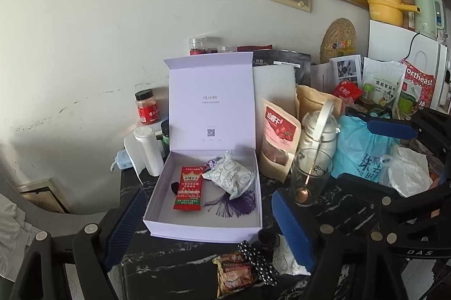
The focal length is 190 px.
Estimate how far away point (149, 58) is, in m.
0.58
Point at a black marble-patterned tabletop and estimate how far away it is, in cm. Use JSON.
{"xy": [181, 283], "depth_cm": 27.0}
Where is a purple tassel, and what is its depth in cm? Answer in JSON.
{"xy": [237, 204], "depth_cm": 41.2}
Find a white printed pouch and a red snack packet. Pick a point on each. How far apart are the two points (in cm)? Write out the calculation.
White printed pouch: at (231, 179), depth ≈ 40.9 cm
Red snack packet: at (189, 188), depth ≈ 43.9 cm
Difference across the image ≈ 10.0 cm
Depth difference = 43.9 − 40.9 = 3.0 cm
Straight-line distance = √(difference across the image² + depth difference²) = √(10.0² + 3.0²) = 10.4 cm
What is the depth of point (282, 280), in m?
0.25
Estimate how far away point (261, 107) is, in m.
0.48
